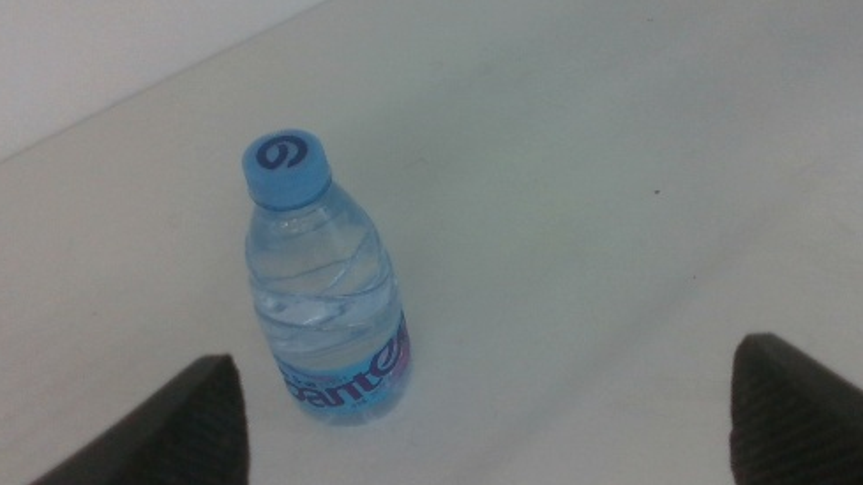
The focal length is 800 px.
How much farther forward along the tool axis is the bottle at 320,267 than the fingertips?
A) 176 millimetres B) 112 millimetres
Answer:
A)
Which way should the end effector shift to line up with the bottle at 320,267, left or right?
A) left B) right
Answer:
A)
